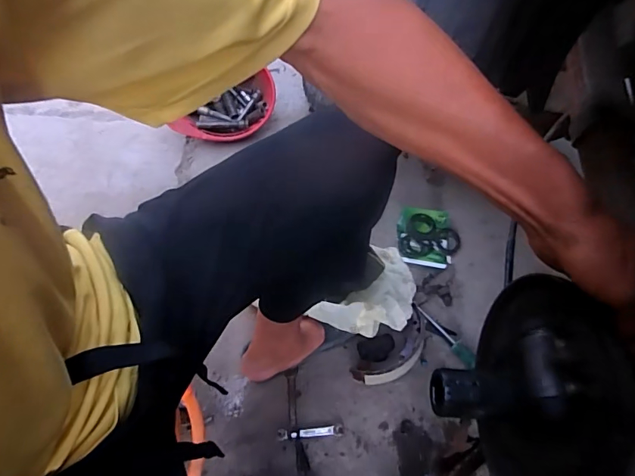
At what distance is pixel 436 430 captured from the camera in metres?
0.762

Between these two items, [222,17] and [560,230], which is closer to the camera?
[222,17]

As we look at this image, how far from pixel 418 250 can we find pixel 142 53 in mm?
798

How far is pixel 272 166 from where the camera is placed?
20.39 inches

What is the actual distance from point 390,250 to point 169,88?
0.709 m

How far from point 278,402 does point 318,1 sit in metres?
0.684

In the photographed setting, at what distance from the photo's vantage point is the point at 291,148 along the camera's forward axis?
52.1 cm

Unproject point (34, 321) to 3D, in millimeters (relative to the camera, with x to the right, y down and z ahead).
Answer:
(-180, 53, 284)

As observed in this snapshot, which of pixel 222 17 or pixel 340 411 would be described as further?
pixel 340 411

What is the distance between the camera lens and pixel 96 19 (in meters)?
0.235

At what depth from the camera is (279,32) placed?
29.0 centimetres

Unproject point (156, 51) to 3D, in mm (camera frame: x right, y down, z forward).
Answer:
(-94, -109, 264)

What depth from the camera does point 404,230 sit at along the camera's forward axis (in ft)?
3.302

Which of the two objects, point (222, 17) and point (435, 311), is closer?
point (222, 17)

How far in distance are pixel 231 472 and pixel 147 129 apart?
85.8cm

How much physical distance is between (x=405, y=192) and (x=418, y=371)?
1.545ft

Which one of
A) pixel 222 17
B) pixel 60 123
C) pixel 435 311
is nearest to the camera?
pixel 222 17

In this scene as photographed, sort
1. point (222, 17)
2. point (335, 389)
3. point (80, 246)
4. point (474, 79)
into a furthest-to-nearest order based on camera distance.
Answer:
point (335, 389) > point (80, 246) > point (474, 79) > point (222, 17)

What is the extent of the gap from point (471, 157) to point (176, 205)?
343 mm

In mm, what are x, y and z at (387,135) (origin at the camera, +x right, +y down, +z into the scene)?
(56, -81, 344)

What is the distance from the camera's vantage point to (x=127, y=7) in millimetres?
232

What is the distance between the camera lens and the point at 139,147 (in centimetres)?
113.6

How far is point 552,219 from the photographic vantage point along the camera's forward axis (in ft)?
1.032
